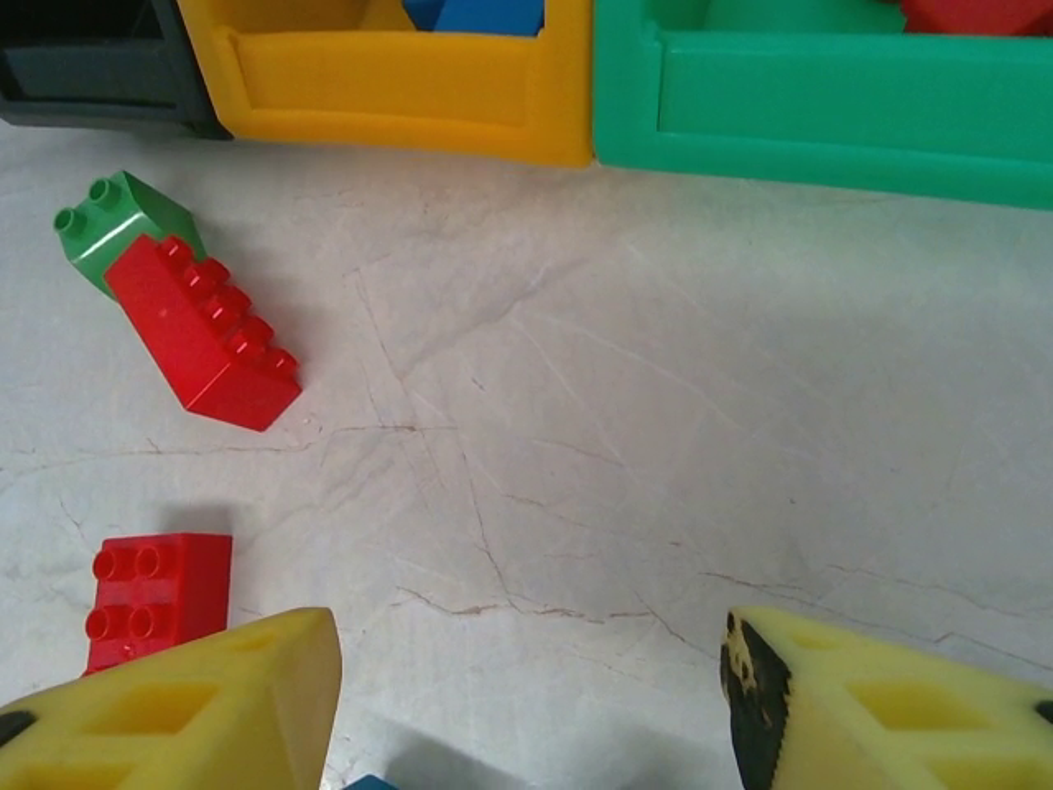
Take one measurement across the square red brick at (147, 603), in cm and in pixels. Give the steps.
Real size ≈ 3.7 cm
Endpoints: (94, 603), (227, 603)
Apparent size = 227 - 94 = 133 px
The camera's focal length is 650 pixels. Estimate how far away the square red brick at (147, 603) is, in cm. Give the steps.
Depth = focal length · real size / apparent size = 650 · 3.7 / 133 = 18.1 cm
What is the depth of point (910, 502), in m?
0.142
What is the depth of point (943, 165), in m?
0.125
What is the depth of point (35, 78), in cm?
22.9
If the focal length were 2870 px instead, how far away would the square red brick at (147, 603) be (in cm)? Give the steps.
Depth = focal length · real size / apparent size = 2870 · 3.7 / 133 = 79.8 cm
